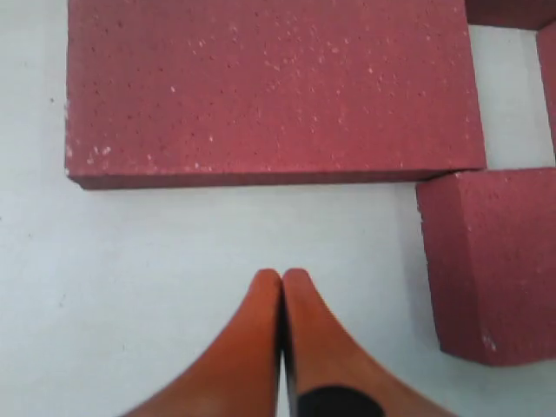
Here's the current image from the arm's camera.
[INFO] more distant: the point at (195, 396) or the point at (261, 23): the point at (261, 23)
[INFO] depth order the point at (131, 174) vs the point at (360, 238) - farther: the point at (360, 238)
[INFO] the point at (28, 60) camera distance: 25.9 centimeters
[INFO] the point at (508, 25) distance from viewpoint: 34.2 centimeters
